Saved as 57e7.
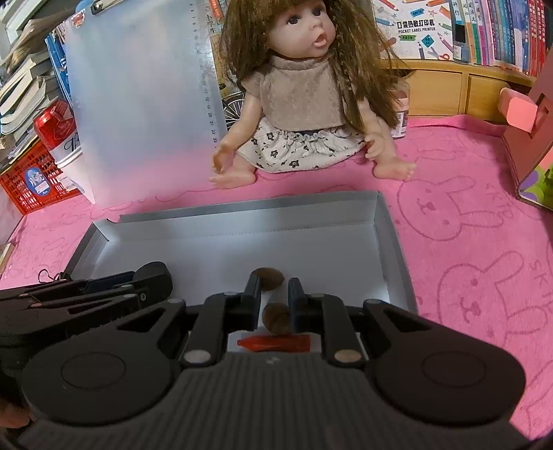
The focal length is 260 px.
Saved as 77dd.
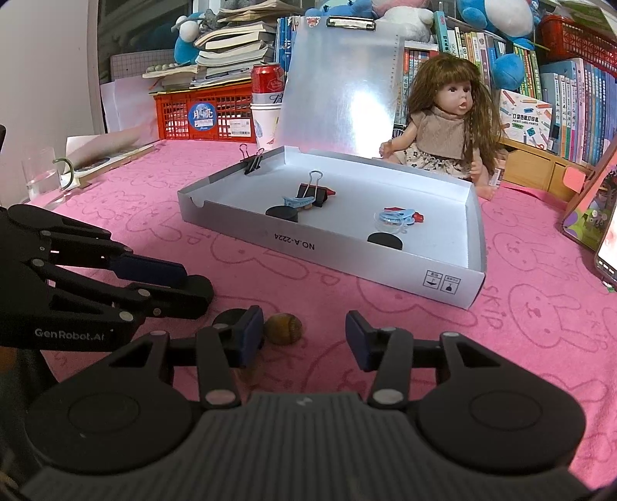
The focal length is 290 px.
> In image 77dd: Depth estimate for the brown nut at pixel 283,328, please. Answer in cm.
roughly 16.5 cm
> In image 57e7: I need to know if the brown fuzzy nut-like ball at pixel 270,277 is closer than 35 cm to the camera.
yes
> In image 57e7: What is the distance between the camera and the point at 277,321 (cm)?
roughly 15.0 cm
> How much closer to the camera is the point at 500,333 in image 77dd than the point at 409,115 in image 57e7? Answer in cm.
13.1 cm
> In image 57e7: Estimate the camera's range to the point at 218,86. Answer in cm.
roughly 26.4 cm
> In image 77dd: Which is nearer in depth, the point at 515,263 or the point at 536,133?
the point at 515,263
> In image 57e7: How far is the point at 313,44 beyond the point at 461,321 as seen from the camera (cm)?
roughly 5.8 cm
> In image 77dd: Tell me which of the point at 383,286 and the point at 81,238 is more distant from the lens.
the point at 383,286
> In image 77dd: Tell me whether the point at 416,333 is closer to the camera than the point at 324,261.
yes
